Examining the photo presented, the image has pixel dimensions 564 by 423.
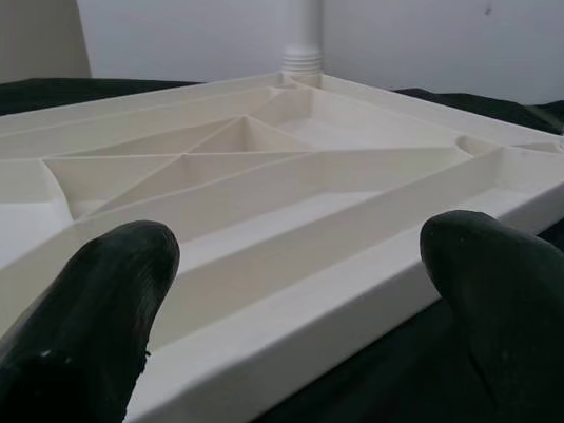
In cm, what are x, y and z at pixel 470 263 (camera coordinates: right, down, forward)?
(3.6, 1.0, 8.5)

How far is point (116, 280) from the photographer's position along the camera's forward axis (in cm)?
7.0

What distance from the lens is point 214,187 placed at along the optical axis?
23.2 cm

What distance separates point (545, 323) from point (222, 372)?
0.095m

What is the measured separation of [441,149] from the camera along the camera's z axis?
284 millimetres

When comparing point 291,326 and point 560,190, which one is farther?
point 560,190

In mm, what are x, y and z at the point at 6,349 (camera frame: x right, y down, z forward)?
(-38, 19, 58)

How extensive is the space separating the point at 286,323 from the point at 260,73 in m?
0.408

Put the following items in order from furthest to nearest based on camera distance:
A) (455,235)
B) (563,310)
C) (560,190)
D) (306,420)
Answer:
(560,190) → (306,420) → (455,235) → (563,310)

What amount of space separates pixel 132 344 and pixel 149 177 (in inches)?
7.39

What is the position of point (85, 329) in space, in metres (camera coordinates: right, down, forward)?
(-0.028, 0.017, 0.060)

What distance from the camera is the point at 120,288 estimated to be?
0.229ft

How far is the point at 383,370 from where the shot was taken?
0.165m

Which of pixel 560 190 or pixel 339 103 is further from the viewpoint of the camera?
pixel 339 103

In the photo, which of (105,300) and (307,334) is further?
(307,334)

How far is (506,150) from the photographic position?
0.281 metres

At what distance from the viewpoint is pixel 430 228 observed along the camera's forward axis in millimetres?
100

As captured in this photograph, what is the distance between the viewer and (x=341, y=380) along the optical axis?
0.162 m

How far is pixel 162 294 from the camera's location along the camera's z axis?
0.291 ft

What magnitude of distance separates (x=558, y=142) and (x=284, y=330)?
0.813 ft

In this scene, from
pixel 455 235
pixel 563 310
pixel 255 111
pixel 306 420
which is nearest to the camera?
pixel 563 310

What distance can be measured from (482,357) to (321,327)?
82 millimetres
